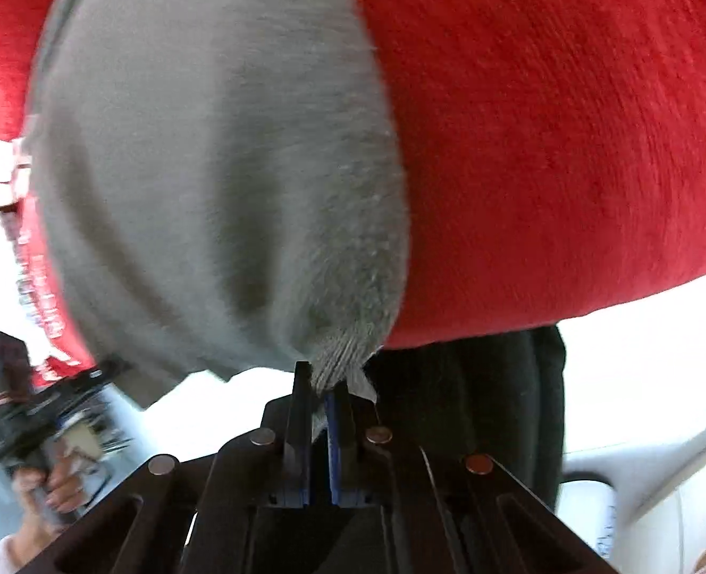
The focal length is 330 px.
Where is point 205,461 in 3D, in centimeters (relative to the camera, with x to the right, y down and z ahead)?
(-3.8, 4.7, 7.0)

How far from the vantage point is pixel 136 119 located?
10.1 cm

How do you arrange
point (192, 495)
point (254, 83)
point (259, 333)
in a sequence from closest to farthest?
point (192, 495) → point (254, 83) → point (259, 333)

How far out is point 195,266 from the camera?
131mm

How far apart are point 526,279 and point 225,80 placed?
4.75 inches

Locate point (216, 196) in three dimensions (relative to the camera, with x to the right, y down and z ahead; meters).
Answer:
(-0.050, -0.034, 0.108)

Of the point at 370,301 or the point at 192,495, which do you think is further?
the point at 370,301

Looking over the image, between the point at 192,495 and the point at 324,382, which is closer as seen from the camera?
the point at 192,495

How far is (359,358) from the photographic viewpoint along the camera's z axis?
113 millimetres

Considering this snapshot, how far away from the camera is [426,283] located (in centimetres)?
11.2

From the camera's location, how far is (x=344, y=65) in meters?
0.078

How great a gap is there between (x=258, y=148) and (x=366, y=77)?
42mm

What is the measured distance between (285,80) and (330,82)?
0.014 m

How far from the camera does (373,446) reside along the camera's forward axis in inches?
3.10

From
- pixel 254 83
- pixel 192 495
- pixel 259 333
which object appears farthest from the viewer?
pixel 259 333

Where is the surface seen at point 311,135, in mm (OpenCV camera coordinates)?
(-12, -47, 92)

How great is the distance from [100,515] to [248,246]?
103 mm

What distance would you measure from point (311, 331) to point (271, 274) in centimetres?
2.6

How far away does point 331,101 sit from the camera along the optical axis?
0.279ft

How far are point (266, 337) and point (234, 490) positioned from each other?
0.086 meters

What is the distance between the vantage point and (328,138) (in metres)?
0.091

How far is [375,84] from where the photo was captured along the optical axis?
80mm

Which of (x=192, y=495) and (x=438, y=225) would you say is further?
(x=438, y=225)
